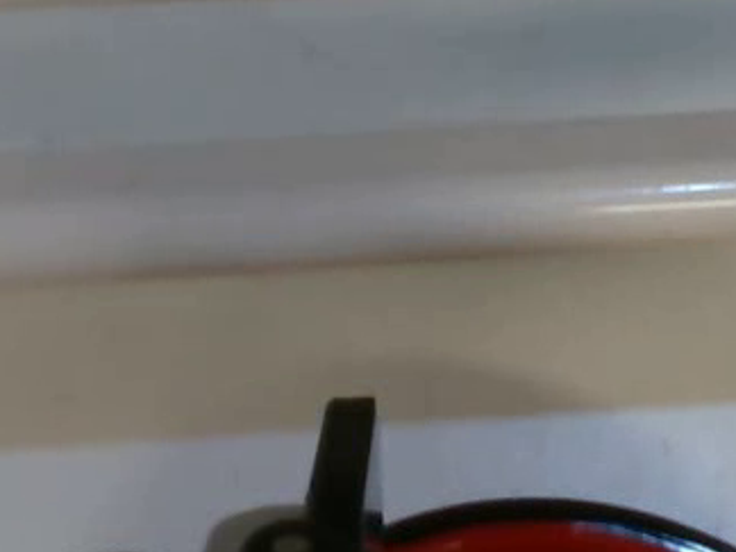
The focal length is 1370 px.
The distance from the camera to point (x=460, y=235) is 8.3 inches.
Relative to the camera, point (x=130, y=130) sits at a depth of 13.3 inches.
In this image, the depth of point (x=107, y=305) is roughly 12.8 inches.
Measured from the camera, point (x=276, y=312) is 12.7 inches away.
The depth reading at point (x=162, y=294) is 12.8 inches.
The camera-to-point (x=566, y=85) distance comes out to 13.3 inches.
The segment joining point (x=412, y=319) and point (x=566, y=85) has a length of 2.8 inches.
